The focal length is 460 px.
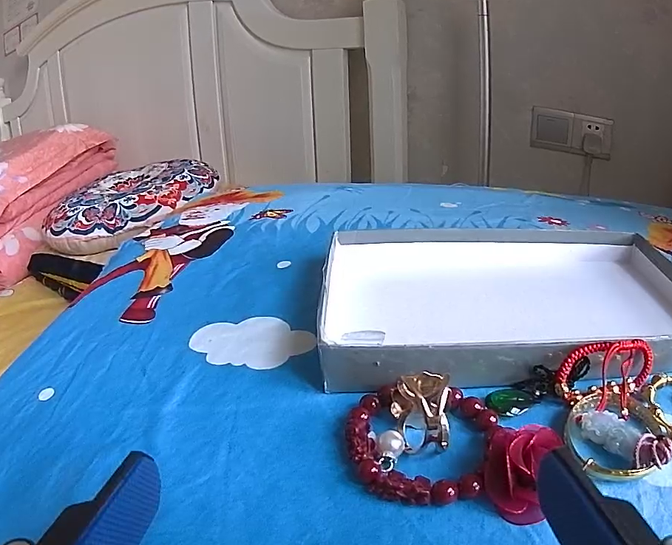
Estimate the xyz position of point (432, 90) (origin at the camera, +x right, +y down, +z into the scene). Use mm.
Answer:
(202, -393, 907)

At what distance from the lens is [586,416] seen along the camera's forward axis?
0.666ft

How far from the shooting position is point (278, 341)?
30.3cm

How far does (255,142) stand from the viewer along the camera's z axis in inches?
41.46

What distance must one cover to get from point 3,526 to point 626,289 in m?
0.471

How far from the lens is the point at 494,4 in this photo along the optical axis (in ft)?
2.571

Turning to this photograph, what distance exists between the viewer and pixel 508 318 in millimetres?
307

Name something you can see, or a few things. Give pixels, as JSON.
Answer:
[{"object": "red bead bracelet", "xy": [409, 443]}, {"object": "gold ring", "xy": [422, 405]}]

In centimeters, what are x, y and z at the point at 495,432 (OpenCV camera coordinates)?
(7.8, 7.6, 20.2)

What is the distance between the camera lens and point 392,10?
2.622ft

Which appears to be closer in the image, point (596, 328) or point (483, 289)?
point (596, 328)

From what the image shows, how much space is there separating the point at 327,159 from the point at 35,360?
810mm

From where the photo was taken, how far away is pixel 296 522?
0.573 ft

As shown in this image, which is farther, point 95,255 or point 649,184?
point 649,184

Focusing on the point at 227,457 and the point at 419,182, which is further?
the point at 419,182

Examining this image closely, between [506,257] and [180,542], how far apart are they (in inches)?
13.13

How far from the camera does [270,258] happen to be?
16.80 inches

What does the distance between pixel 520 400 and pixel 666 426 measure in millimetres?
90
